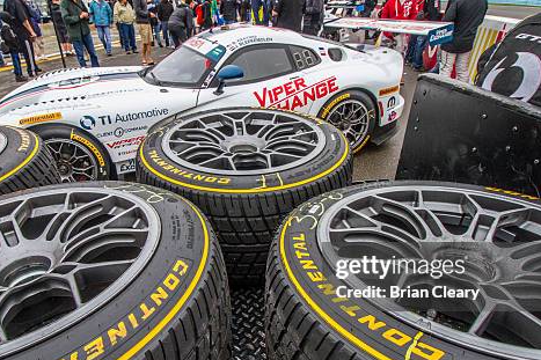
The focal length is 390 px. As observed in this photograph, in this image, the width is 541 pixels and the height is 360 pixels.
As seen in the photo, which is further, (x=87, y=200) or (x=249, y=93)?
(x=249, y=93)

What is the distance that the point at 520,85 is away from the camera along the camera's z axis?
2259 millimetres

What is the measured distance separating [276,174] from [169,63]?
3.17m

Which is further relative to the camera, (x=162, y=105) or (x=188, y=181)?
(x=162, y=105)

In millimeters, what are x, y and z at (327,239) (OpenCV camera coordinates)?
(199, 209, 1364)

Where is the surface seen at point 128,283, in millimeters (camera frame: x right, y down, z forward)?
(-428, 309, 1135)

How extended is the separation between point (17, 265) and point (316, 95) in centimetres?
357

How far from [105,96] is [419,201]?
3.26 m

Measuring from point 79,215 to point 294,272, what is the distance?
3.17 feet

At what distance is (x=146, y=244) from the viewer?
133 cm

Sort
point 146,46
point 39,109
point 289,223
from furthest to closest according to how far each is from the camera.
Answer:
point 146,46, point 39,109, point 289,223

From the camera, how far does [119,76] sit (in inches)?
176

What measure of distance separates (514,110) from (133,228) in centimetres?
172

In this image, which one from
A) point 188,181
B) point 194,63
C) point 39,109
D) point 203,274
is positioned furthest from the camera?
point 194,63

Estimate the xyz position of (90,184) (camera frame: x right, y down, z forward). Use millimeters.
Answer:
(-835, 22, 1775)

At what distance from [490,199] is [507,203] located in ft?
0.21

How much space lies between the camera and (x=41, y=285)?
1.27 meters

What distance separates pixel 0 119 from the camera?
3540 mm

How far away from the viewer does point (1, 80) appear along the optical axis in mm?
9040

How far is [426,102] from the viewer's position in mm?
2248

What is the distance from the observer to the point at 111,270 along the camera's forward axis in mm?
1326

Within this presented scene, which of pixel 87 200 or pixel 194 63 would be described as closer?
pixel 87 200

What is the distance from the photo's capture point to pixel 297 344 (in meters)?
1.10
